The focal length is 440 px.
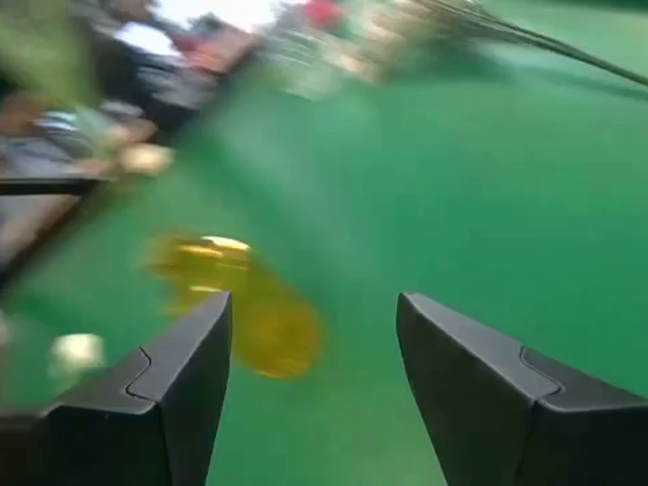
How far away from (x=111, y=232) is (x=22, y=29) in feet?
0.937

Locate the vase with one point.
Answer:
[239, 304]

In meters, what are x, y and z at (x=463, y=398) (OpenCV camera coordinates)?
(0.025, 0.028, 0.082)

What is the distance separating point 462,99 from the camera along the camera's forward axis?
38.3 cm

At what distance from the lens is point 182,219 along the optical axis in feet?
1.600

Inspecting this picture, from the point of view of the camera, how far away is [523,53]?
1.245 ft

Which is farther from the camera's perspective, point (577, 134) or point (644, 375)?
point (577, 134)

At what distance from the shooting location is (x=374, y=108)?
43.5 cm

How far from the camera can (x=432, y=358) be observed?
93 millimetres

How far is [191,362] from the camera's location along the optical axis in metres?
0.067

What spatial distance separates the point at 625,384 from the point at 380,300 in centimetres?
13.8

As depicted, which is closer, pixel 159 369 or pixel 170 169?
pixel 159 369

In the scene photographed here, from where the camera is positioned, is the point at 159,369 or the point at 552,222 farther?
the point at 552,222

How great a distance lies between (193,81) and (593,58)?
0.509 meters

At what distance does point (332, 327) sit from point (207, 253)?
10.7 cm

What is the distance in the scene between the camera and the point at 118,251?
0.519 meters

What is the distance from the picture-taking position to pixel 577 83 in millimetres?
335

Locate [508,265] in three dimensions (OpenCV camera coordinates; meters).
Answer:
(0.112, 0.013, 0.278)
